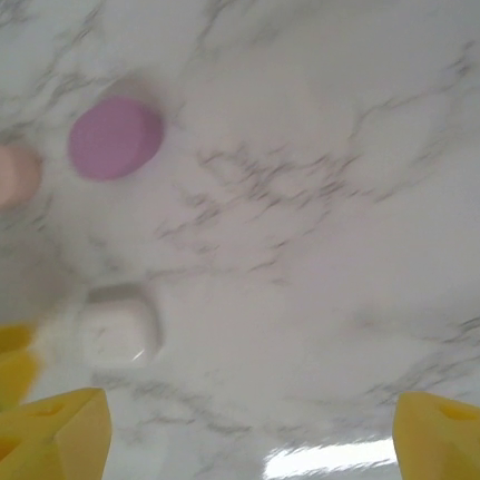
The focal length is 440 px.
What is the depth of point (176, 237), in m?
0.27
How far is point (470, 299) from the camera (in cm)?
20.4
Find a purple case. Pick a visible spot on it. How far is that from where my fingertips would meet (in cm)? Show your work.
Where the fingertips would meet: pixel (251, 409), depth ≈ 9.3 cm
Purple case: pixel (116, 137), depth ≈ 25.0 cm
Ahead = object depth − fingertip depth = 25.0 − 9.3 = 15.7 cm
Right of the fingertips ≈ -7.6 cm
Down from the fingertips ≈ -9.6 cm
Distance = √(ahead² + right² + down²) = √(15.7² + (-7.6)² + (-9.6)²) = 19.9 cm
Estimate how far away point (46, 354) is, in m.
0.33
